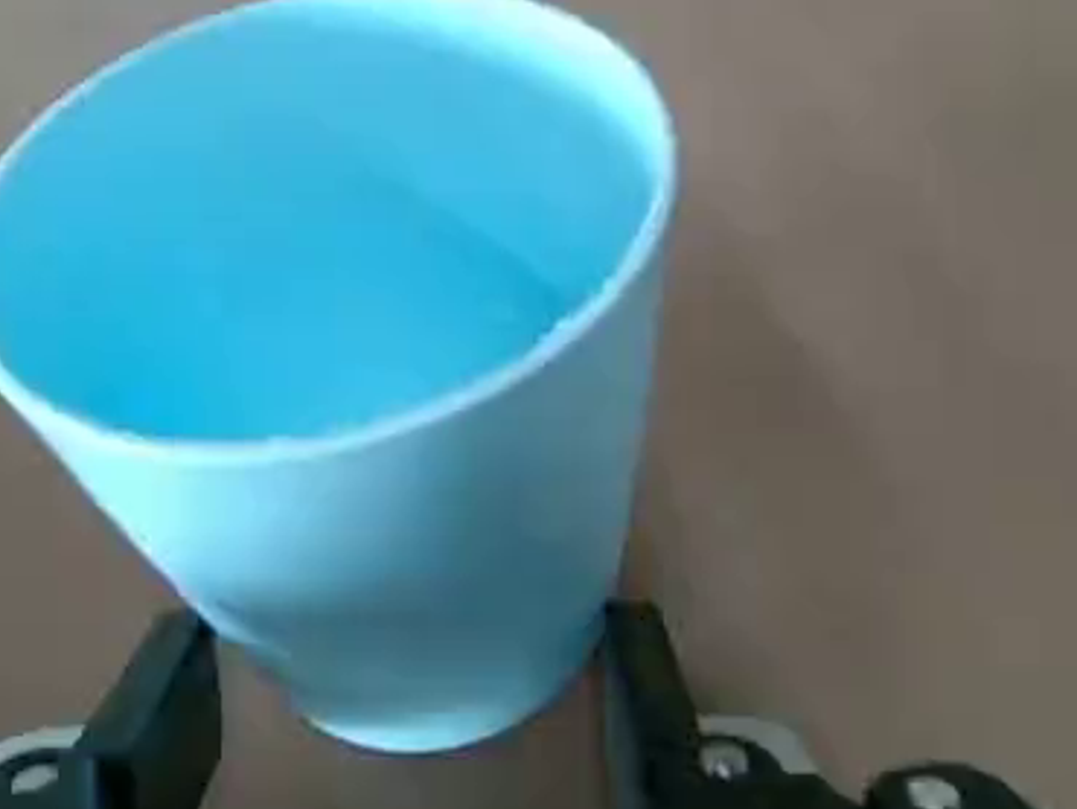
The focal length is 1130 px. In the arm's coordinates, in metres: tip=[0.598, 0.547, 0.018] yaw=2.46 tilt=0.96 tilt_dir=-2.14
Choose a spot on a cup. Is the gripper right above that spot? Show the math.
Cup: at (336, 339)
Where the gripper would land: (435, 687)
Error right in the picture ≈ -0.006 m
Error up in the picture ≈ 0.027 m
Picture right, in the arm's axes = (cos(yaw), sin(yaw)) = (cos(2.46), sin(2.46)) = (-0.777, 0.630)
Picture up, in the arm's axes = (-sin(yaw), cos(yaw)) = (-0.630, -0.777)
Move = error right × picture right + error up × picture up = -0.006 × (-0.777, 0.630) + 0.027 × (-0.630, -0.777) = (-0.012, -0.025) m
Target = tip + move = (0.598, 0.547) + (-0.012, -0.025) = (0.586, 0.522) m
Distance to move = √((-0.012)² + (-0.025)²) = 0.028 m
Lined up (within 0.02 m)? 0.028 ≥ 0.02, so no
